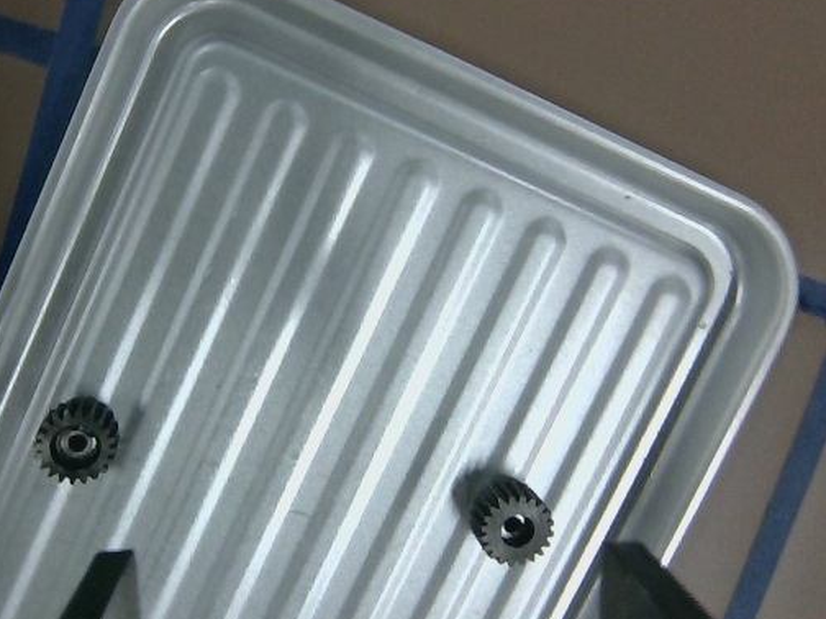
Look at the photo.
Check whether the width of the small black toothed gear at column 77, row 438 is under 0.01 meters. Return a boolean.
False

